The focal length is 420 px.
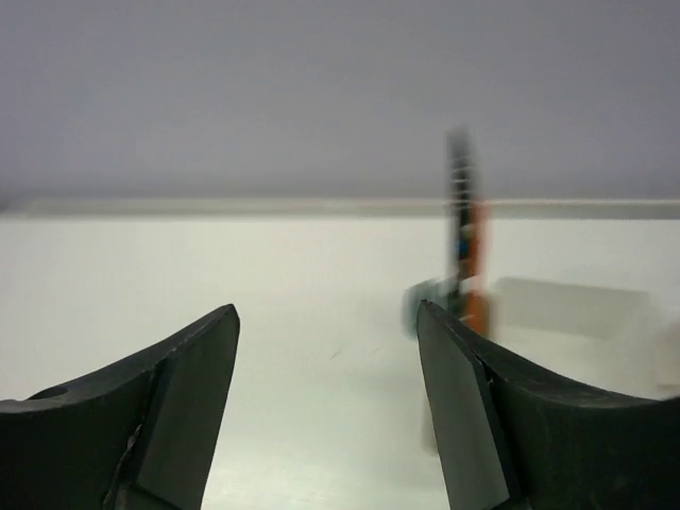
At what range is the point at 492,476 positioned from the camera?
0.251ft

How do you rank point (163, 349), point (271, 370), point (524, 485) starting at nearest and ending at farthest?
point (524, 485)
point (163, 349)
point (271, 370)

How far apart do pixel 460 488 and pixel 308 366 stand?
1.189 ft

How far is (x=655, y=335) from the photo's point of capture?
0.392 metres

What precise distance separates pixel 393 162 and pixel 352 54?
15.2 centimetres

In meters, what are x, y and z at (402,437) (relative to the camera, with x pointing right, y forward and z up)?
(0.057, 0.394, -0.169)

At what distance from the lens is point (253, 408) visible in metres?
0.433

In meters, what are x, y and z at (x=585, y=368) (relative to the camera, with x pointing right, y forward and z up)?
(0.233, 0.397, -0.105)

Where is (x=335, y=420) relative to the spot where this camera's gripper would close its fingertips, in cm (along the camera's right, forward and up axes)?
(-0.2, 26.4, -14.1)

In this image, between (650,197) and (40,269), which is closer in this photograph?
(650,197)

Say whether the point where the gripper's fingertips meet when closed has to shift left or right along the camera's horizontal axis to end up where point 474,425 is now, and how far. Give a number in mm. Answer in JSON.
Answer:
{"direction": "right", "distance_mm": 33}

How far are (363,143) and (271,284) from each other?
8.10 inches

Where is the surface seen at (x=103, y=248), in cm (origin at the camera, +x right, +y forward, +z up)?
(-34.5, 60.3, 1.4)

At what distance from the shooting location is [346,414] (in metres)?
0.414

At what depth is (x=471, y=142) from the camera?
0.482 meters

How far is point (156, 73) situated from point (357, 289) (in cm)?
33.3

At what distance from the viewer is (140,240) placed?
0.599 meters

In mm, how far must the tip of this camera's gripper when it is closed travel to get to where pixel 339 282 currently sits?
354

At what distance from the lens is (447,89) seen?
430 millimetres

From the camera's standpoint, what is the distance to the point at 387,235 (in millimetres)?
531

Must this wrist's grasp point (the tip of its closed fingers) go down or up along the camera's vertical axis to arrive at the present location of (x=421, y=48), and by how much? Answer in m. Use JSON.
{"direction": "up", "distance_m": 0.218}

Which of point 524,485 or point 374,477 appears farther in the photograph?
point 374,477

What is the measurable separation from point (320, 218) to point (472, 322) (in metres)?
0.312

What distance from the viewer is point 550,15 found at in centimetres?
35.1

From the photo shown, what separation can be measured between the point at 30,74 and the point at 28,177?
25.5 centimetres

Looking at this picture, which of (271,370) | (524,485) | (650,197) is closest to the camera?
(524,485)
